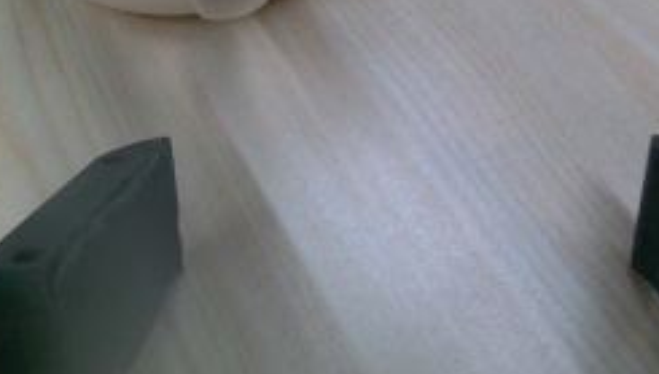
> Looking at this photo, what's the depth of the spot at x=154, y=197?
Around 8.3 cm.
> Camera-to-spot at x=493, y=329 range?
Around 9.9 cm.
> does the spot at x=507, y=259 exceed 22 cm in distance from the camera
Write 1 for yes and 0 for no.
0
> Which is closest to the camera between the spot at x=579, y=71 and the spot at x=65, y=203?
The spot at x=65, y=203.
> Give the depth of the spot at x=232, y=313 relative to the camera.
Around 10.3 cm.
> For this image, determine the depth of the spot at x=609, y=308.
Around 9.9 cm.
